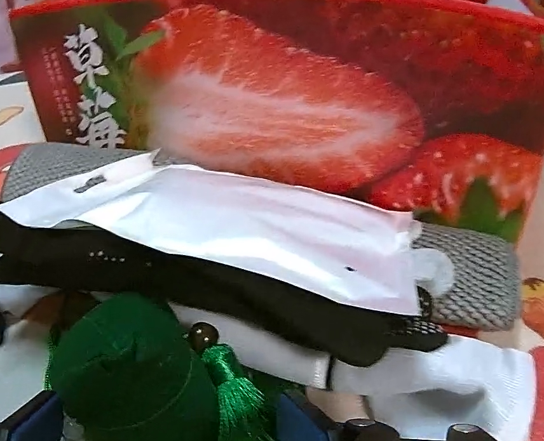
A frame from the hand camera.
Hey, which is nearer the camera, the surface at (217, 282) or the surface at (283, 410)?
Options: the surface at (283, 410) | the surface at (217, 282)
the surface at (283, 410)
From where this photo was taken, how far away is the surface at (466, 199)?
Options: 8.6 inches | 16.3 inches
8.6 inches
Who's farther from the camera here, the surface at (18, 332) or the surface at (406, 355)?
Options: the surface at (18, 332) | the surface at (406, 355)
the surface at (18, 332)
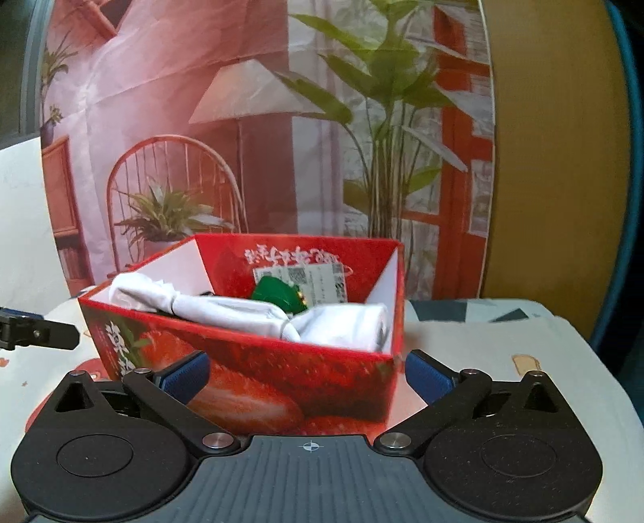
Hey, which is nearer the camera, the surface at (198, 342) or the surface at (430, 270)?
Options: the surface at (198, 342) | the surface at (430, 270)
the surface at (198, 342)
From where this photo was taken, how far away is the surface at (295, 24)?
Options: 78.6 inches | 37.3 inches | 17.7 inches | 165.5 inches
17.7 inches
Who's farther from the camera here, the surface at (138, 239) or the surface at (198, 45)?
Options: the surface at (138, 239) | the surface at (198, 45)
the surface at (138, 239)
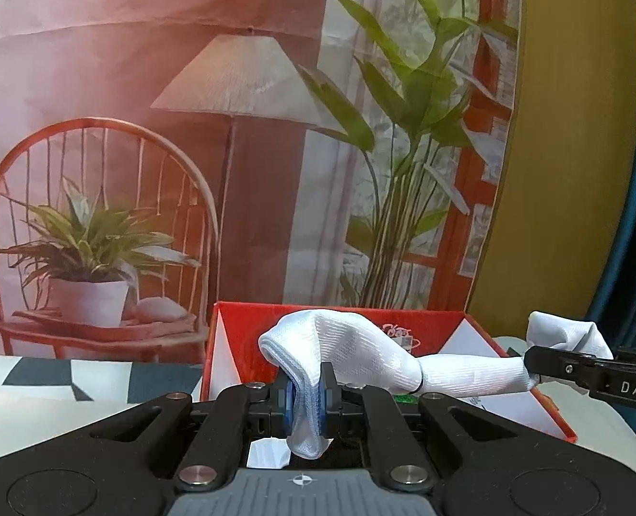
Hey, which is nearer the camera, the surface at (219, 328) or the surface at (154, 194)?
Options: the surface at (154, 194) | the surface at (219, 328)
the surface at (219, 328)
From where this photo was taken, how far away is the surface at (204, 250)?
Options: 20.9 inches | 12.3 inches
20.9 inches
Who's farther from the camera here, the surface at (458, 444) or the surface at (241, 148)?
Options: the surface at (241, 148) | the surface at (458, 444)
the surface at (241, 148)
